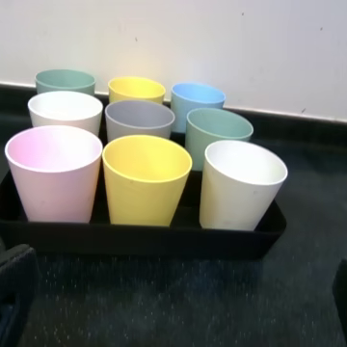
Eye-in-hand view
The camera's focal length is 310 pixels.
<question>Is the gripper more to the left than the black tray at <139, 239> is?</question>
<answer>No.</answer>
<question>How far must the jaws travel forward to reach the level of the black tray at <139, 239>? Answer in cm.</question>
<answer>The axial distance from the jaws to the black tray at <139, 239> is 14.1 cm.</answer>
